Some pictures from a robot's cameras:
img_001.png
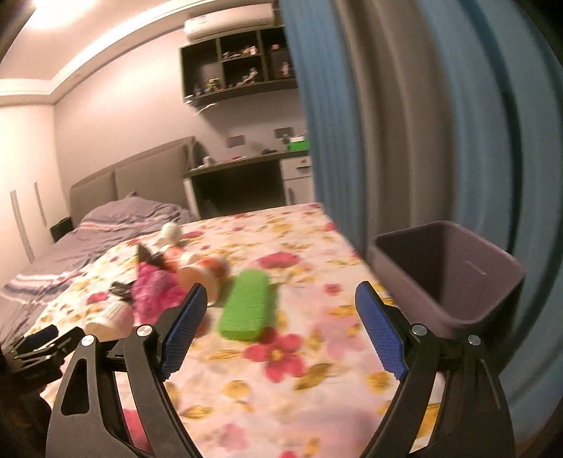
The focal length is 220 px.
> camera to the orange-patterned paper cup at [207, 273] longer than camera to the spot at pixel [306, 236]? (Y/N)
N.
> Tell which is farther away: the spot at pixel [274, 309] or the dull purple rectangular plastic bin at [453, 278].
The dull purple rectangular plastic bin at [453, 278] is further away.
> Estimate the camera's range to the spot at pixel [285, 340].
Close to 24.0 cm.
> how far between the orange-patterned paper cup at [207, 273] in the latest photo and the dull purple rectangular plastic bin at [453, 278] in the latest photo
About 49.8 cm.
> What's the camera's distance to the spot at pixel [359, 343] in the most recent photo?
Depth: 21.4 cm.
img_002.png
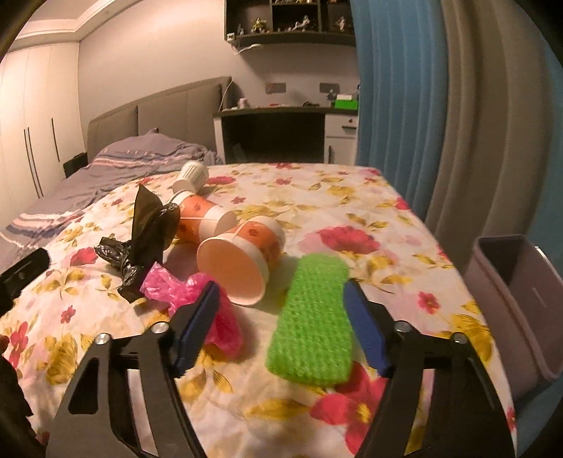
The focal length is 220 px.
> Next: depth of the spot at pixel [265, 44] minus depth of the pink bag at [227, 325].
Roughly 120.1 cm farther from the camera.
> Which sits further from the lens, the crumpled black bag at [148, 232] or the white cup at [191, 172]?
That would be the white cup.
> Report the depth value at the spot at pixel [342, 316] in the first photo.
Roughly 26.2 cm.
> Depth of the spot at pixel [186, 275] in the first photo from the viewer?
30.6 cm from the camera.
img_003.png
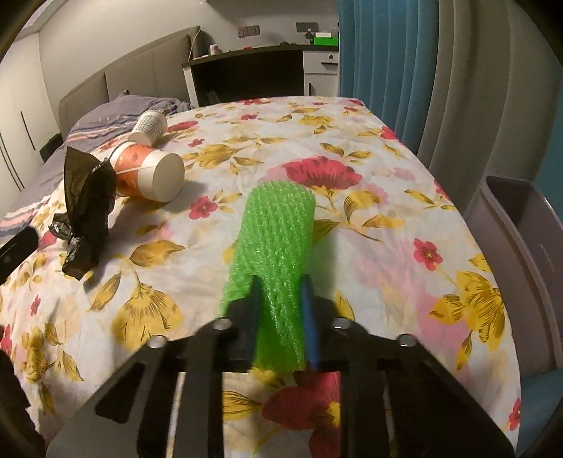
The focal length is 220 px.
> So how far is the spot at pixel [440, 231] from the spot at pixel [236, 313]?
Just about 18.9 cm.
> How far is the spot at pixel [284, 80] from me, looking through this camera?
Maybe 113.9 cm.
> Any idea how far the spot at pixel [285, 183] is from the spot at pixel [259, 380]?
I get 13.4 cm.
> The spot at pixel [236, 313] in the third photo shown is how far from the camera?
Close to 8.6 cm.
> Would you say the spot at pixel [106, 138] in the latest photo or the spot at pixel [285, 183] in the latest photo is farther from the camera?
the spot at pixel [106, 138] in the latest photo
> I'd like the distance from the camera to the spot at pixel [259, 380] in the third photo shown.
Around 10.2 cm.
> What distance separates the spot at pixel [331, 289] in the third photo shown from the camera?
I'd estimate 14.0 cm.
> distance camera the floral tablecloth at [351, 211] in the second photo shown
Somewhere near 36.2 cm.
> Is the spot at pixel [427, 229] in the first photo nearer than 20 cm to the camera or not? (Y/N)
N.
